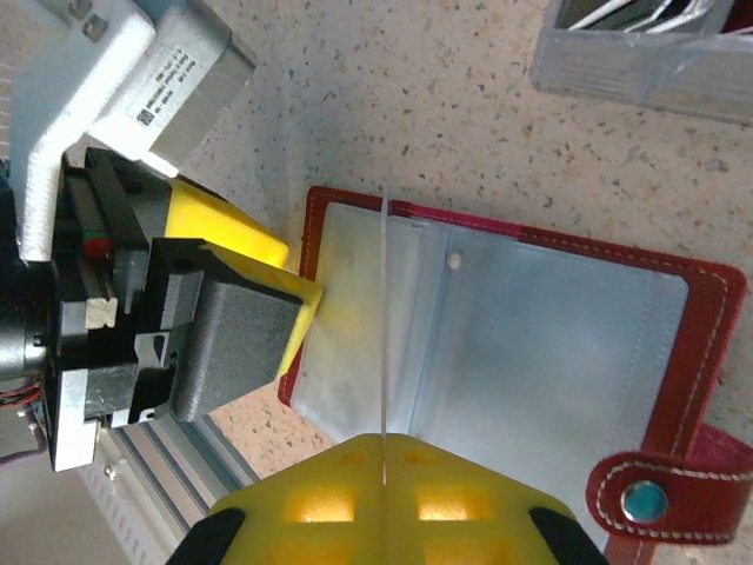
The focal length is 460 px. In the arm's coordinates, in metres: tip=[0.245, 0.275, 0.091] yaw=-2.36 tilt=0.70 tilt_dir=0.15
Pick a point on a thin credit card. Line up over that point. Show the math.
Thin credit card: at (385, 306)
Where the gripper would land: (509, 377)
Gap right in the picture ~ -0.051 m
Gap up in the picture ~ 0.021 m
Picture right, in the arm's axes = (cos(yaw), sin(yaw)) = (cos(-2.36), sin(-2.36)) = (-0.710, -0.704)
Picture up, in the arm's axes = (-sin(yaw), cos(yaw)) = (0.704, -0.710)
Move = gap right * picture right + gap up * picture up = -0.051 * (-0.710, -0.704) + 0.021 * (0.704, -0.710) = (0.051, 0.021) m
Target = tip + move = (0.245, 0.275) + (0.051, 0.021) = (0.296, 0.296) m
Distance to move = sqrt(0.051**2 + 0.021**2) = 0.055 m
Lined up to begin with (within 0.02 m)? 0.055 >= 0.02, so no
